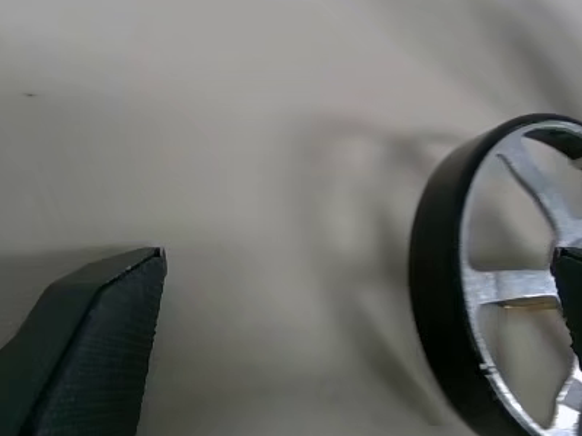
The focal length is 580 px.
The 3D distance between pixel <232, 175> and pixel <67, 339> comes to 70 mm.
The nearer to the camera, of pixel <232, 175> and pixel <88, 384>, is pixel <88, 384>.
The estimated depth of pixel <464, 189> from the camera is 127 mm.
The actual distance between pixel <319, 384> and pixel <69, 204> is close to 60 mm.
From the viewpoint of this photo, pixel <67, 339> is 67 mm away.
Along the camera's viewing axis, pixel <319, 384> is 115 mm out.
